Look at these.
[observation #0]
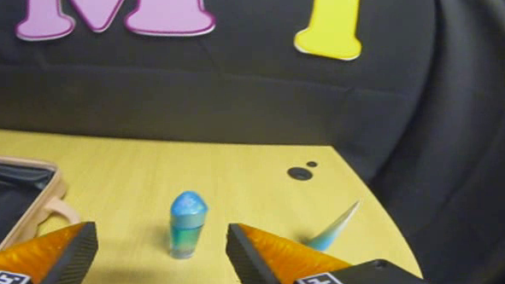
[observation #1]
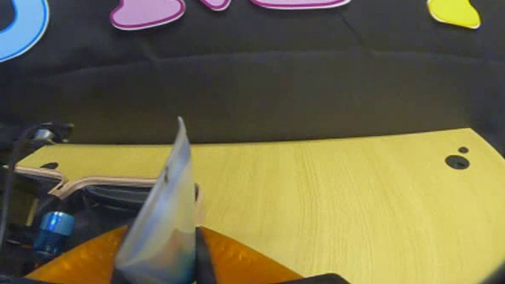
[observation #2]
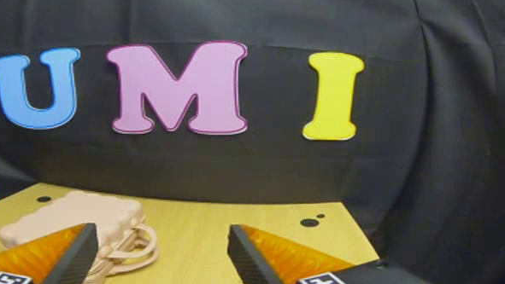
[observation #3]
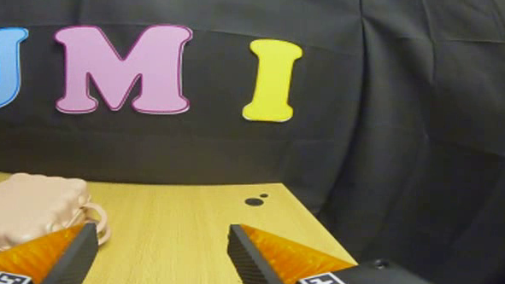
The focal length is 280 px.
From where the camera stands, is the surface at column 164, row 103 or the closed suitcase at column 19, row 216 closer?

closed suitcase at column 19, row 216

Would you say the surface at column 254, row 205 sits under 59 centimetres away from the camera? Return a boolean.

False

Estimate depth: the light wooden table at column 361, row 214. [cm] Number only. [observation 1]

33.9

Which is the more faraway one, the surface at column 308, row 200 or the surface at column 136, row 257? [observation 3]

surface at column 308, row 200

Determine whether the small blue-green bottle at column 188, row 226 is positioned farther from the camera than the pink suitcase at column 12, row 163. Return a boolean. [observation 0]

False

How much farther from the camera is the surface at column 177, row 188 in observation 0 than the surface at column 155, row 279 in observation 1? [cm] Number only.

36.6

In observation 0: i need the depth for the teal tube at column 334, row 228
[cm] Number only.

34.7

